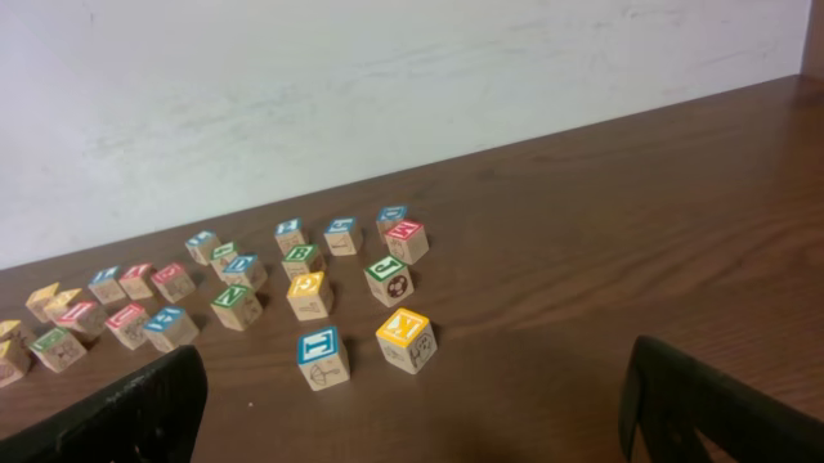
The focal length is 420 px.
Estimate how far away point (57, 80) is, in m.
0.537
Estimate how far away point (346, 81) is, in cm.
56.1
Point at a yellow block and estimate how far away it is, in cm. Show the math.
Location: (404, 326)
Opposite edges: (389, 340), (415, 314)
Apparent span = √((415 − 389)² + (340 − 314)²) = 37 px
True span ≈ 2.7 cm
Distance = focal length × true span / apparent span = 420 × 2.7 / 37 = 30.6 cm
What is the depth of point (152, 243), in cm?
61.7
